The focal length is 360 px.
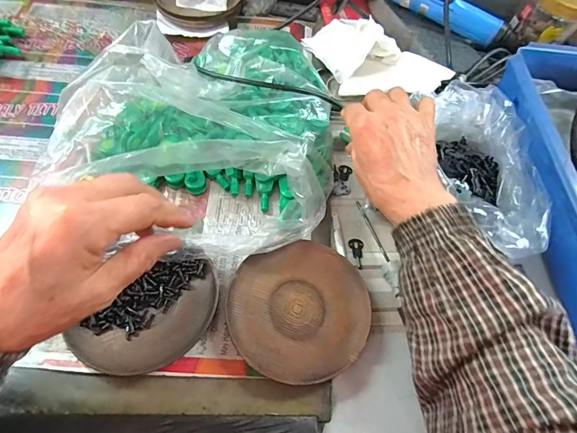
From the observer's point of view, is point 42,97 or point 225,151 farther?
point 42,97

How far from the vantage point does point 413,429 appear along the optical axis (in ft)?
0.899

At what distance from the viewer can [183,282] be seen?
0.304m

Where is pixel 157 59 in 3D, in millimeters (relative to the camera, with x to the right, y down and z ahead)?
(-110, -131, 305)

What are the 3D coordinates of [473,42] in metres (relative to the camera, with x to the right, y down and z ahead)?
(0.244, -0.230, 0.478)

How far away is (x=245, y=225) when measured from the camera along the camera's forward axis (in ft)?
1.138

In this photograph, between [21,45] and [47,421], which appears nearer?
[47,421]

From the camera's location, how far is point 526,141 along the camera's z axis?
366mm

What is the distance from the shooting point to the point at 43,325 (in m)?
0.182

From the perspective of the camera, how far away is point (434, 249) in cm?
25.4

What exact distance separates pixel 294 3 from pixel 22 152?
0.404m

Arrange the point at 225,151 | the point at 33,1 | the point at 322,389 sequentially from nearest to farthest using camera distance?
1. the point at 322,389
2. the point at 225,151
3. the point at 33,1

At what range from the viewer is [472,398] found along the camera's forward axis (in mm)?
228

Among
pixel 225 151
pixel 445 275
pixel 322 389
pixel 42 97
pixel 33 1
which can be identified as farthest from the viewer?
pixel 33 1

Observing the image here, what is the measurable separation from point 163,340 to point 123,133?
0.200 meters

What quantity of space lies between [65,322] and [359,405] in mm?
212

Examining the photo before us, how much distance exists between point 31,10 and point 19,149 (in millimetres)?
243

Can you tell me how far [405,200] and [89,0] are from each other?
0.528m

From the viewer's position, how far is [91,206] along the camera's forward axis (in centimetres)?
18.6

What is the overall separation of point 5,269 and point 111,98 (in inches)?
7.26

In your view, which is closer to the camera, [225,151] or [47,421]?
[47,421]

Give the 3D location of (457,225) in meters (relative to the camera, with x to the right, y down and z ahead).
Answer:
(0.120, 0.007, 0.257)

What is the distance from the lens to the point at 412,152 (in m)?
0.289
